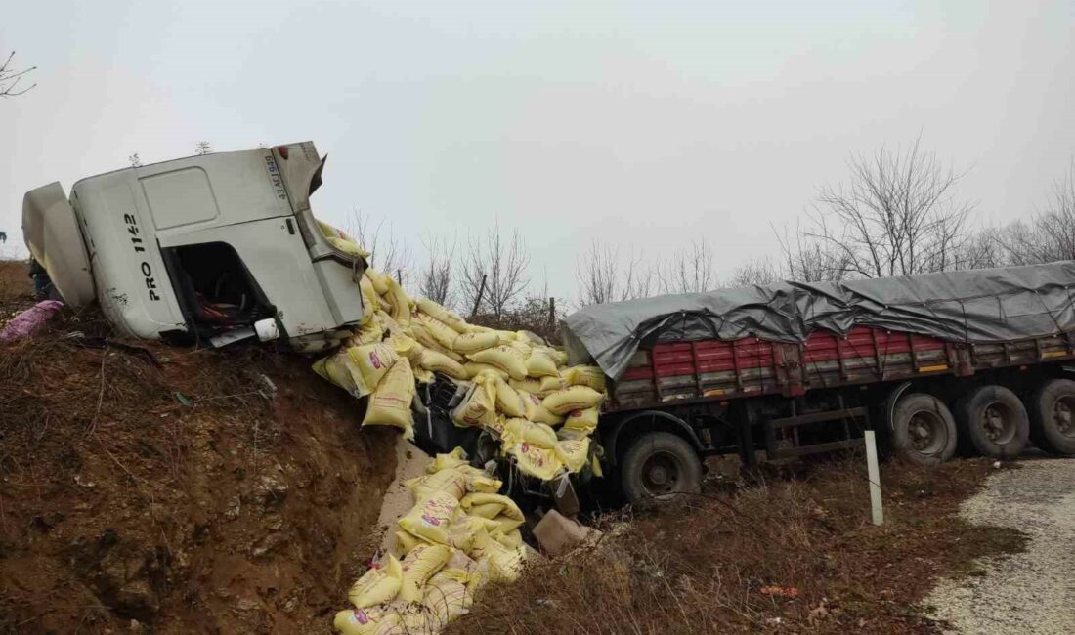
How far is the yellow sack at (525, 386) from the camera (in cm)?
737.7
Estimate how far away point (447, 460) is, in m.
6.418
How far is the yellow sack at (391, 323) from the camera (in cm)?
706.6
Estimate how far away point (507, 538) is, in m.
5.848
